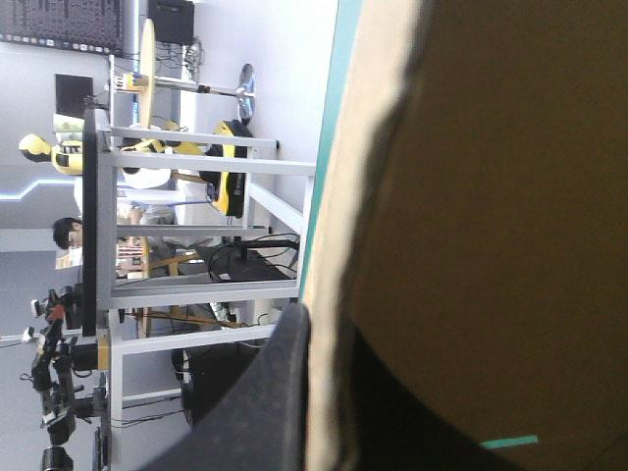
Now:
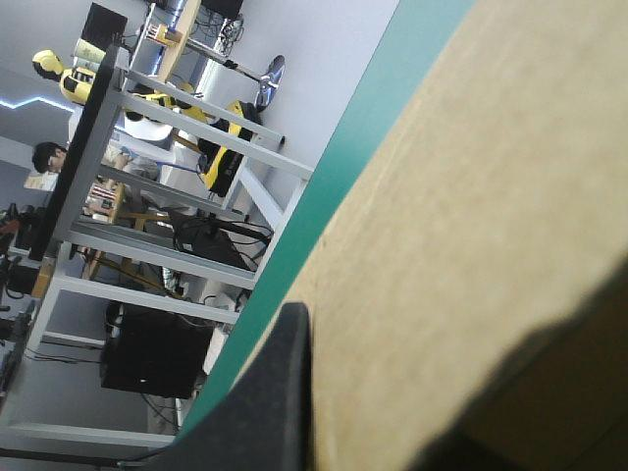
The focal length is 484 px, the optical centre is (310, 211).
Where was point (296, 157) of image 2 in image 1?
[296, 157]
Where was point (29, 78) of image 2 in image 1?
[24, 166]
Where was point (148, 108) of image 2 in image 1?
[141, 159]
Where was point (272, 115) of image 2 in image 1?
[259, 124]
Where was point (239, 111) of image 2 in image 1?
[227, 131]
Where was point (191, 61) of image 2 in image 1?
[166, 98]
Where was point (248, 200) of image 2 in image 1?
[265, 213]
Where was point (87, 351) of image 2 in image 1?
[169, 403]
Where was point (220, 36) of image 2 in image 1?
[184, 65]
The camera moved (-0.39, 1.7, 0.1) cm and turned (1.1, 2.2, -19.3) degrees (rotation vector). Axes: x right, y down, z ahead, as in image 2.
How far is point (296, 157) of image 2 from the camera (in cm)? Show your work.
In image 1: (296, 157)
Lens distortion: small
Corrected for the turn = (296, 157) rotated by (-1.1, -2.2, 19.3) degrees = (295, 161)
Shift in y = 161 − 157 = 4 px, too small to triangulate
Depth ≈ 295.7 cm
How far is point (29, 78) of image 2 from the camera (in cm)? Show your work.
In image 1: (24, 166)
Lens distortion: small
Corrected for the turn = (24, 166) rotated by (-1.1, -2.2, 19.3) degrees = (30, 77)
Shift in x = 30 − 29 = 1 px, too small to triangulate
Depth ≈ 372.6 cm
